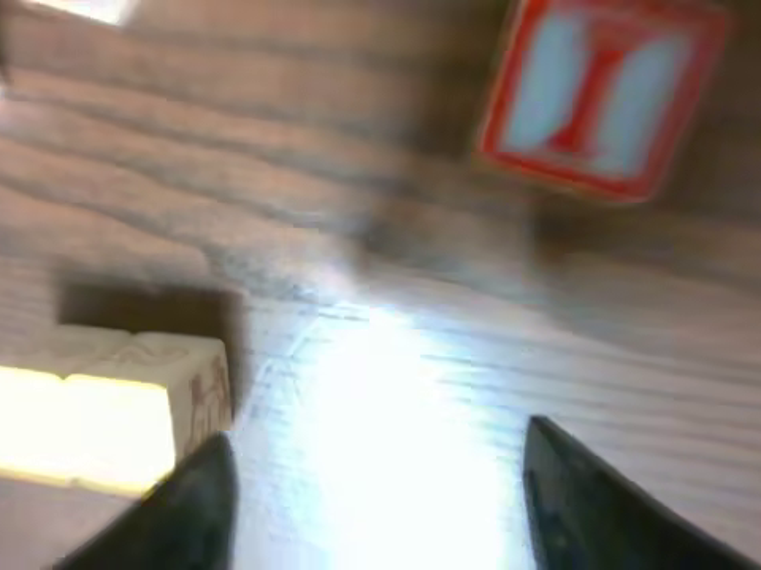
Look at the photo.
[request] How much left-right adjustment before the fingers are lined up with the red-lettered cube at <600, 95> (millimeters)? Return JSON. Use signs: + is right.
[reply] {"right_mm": 38}
